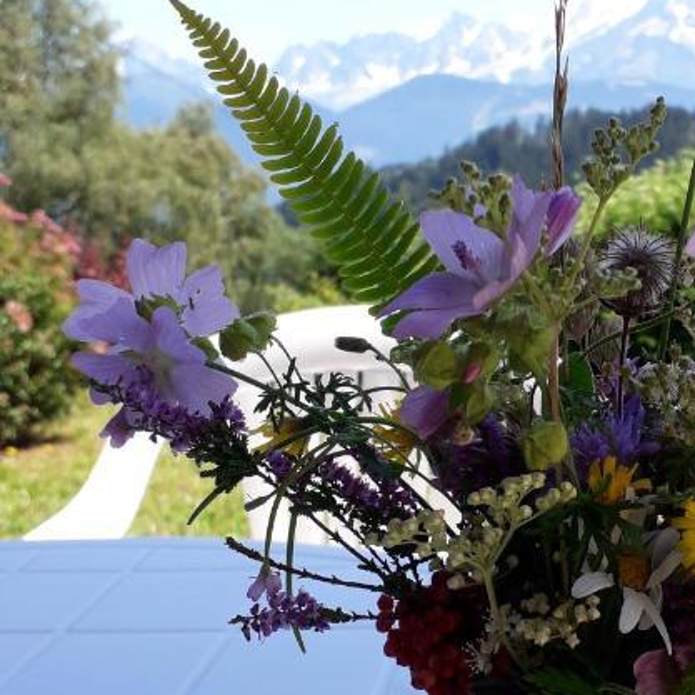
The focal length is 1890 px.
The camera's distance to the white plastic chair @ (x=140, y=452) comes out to 67.6 in.
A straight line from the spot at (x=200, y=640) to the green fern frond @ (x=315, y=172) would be 22.9 in long.
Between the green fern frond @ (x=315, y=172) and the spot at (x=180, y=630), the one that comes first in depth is the green fern frond @ (x=315, y=172).
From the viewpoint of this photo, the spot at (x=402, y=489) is 23.3 in away.
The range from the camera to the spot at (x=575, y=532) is 22.9 in.
